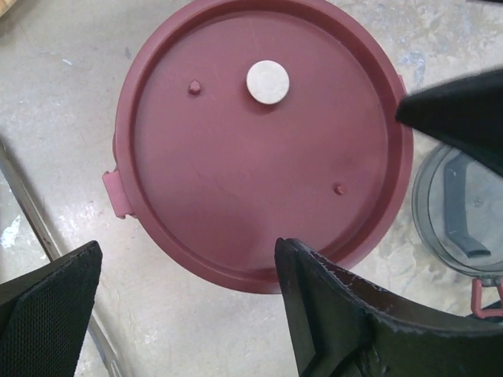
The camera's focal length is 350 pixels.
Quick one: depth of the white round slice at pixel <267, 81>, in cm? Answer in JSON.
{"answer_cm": 16.5}
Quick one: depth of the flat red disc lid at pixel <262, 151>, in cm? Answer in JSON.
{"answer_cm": 17.2}
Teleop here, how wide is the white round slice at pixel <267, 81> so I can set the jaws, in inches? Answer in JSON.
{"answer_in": 0.8}
